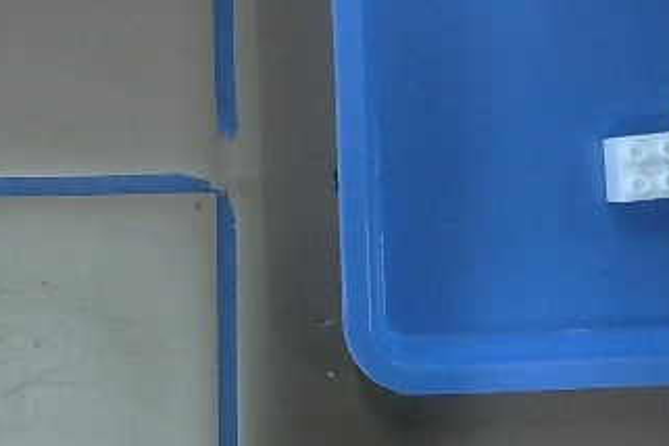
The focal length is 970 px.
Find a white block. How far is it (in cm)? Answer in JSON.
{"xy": [642, 165], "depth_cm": 47.3}
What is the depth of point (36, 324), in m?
0.513
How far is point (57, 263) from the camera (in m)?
0.509
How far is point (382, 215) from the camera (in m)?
0.499
